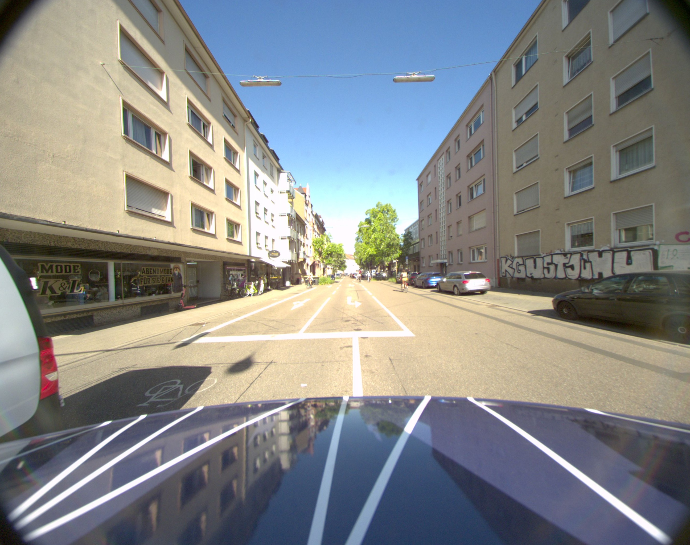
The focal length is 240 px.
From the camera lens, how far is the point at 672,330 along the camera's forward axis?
193 inches

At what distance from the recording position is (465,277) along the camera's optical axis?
1419 cm

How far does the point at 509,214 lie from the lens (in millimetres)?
16349

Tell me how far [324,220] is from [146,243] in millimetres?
71686

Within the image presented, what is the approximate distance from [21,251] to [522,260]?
21430mm

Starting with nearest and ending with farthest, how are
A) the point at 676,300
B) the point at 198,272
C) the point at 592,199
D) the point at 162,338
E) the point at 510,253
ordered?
1. the point at 676,300
2. the point at 162,338
3. the point at 592,199
4. the point at 198,272
5. the point at 510,253

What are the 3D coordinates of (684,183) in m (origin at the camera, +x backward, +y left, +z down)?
(-7.80, -10.89, -2.96)

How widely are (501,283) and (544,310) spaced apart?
901 cm

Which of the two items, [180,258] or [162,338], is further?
[180,258]

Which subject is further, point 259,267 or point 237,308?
point 259,267

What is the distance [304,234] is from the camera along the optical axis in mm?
44983

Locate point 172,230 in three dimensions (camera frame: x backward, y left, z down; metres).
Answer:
(-11.41, 8.20, -2.09)

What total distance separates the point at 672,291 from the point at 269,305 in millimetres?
14272

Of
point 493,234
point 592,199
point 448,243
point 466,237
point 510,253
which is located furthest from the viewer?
point 448,243

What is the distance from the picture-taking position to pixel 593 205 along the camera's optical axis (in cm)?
1073

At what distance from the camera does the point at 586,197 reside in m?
11.0

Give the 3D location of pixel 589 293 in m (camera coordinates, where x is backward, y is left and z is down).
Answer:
(-6.54, -6.56, 0.50)

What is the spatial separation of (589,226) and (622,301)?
7.78 metres

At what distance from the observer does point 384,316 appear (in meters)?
8.96

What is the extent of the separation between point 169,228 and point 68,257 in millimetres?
4323

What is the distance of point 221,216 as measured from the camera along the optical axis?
15.8 metres

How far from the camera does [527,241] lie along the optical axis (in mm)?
14941

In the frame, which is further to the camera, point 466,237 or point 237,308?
point 466,237
